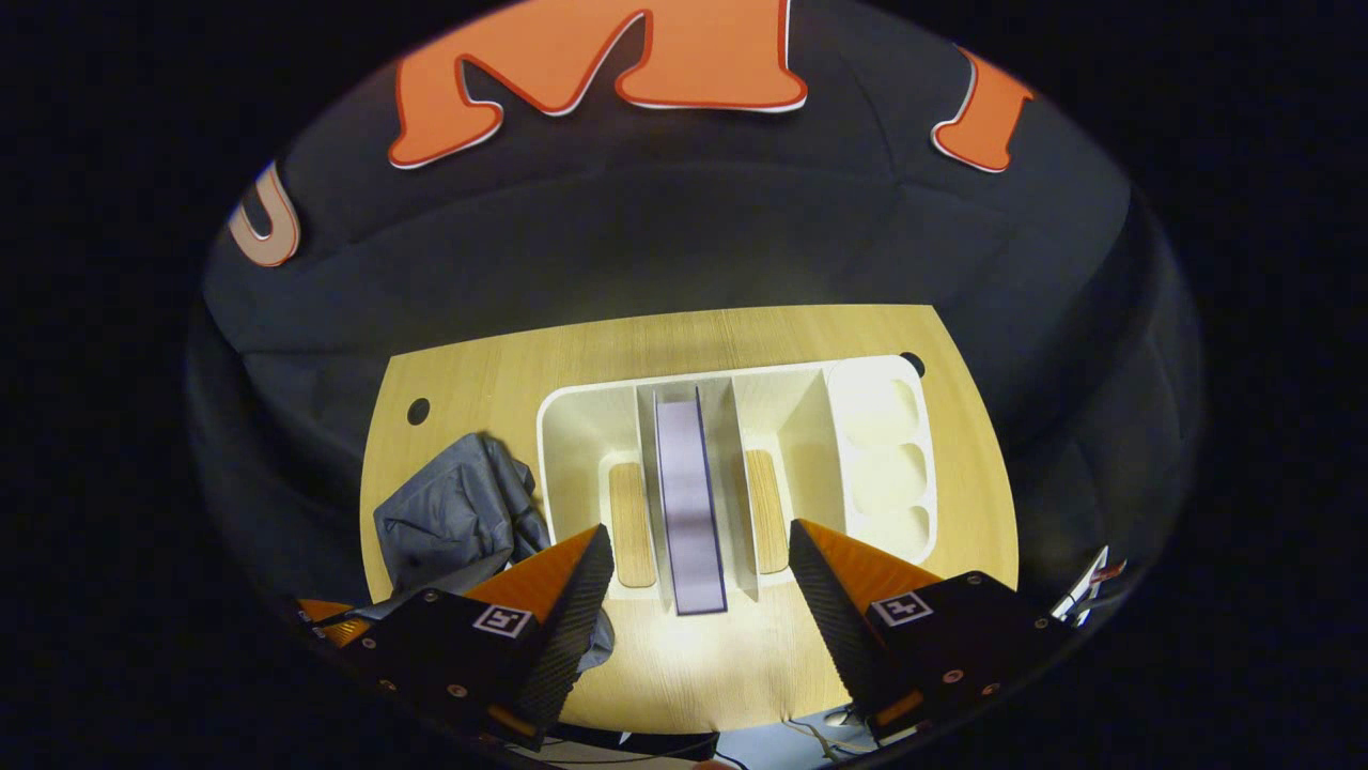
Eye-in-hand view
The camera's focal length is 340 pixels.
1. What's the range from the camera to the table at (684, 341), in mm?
~525 millimetres
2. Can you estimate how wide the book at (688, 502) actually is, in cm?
~3.1 centimetres
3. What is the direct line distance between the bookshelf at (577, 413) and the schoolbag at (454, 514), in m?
~0.248 metres
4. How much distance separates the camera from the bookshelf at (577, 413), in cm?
~31.3 centimetres
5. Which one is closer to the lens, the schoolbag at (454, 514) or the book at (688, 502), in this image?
the book
